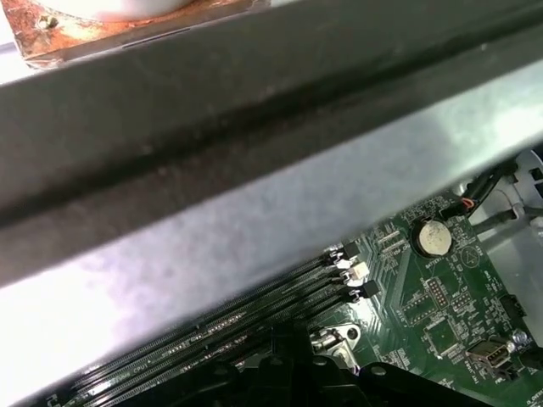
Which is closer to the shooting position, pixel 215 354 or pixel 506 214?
pixel 215 354

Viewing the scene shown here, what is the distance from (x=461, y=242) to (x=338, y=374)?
13.6cm

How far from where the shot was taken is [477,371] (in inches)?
7.06

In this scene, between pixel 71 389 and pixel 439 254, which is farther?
pixel 439 254

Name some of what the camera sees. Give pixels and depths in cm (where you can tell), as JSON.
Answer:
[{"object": "broad grey metal bar", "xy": [255, 213]}, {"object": "round silver coin battery", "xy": [433, 238], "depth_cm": 18.4}]

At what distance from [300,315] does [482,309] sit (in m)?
0.106

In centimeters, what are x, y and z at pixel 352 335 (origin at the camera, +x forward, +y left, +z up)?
(17.2, -4.2, -6.6)

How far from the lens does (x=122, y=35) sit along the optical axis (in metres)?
0.200

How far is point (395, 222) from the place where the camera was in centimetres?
18.9

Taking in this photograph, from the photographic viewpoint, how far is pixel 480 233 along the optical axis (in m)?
0.217

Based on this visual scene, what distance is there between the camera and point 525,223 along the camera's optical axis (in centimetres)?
22.1

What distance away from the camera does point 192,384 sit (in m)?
0.092

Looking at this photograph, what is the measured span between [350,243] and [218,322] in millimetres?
74

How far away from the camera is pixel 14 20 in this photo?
0.188 meters

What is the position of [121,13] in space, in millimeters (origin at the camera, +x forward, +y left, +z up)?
(196, 87, 114)

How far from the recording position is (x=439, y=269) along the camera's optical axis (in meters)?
0.188

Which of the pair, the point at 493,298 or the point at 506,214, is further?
the point at 506,214

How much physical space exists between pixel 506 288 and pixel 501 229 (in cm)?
3.8
